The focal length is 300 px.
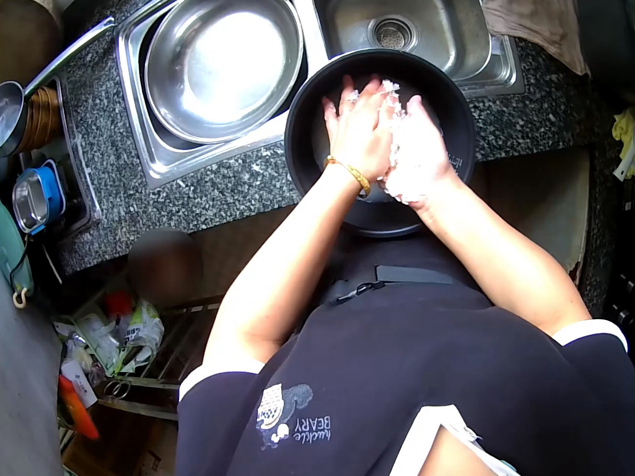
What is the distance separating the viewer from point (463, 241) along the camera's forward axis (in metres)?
0.279

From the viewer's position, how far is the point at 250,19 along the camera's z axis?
1.560ft

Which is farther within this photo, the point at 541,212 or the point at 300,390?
the point at 541,212

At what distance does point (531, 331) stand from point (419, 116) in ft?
0.770

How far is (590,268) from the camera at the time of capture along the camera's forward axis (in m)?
0.479

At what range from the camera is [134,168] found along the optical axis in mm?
507

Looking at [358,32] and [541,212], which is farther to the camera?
[541,212]

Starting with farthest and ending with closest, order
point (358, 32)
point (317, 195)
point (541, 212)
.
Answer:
1. point (541, 212)
2. point (358, 32)
3. point (317, 195)

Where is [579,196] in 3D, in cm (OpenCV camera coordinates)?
(60.2, -9.9, 49.3)

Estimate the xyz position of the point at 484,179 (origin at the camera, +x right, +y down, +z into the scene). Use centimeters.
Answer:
(70.6, -25.1, 111.6)

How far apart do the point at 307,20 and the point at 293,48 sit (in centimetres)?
7.4

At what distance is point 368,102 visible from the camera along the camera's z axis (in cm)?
31.5

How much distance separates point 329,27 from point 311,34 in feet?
0.438

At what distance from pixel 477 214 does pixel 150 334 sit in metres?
1.259

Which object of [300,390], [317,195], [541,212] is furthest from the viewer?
[541,212]

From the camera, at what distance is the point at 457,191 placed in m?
0.273

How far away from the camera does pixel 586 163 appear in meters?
0.436

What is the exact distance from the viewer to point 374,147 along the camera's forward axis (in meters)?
0.289

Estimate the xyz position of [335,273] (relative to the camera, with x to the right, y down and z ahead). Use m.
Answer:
(0.023, 0.045, 0.380)

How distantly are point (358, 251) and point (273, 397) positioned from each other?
248 mm

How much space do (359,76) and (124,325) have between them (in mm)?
1409

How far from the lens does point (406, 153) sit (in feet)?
0.972
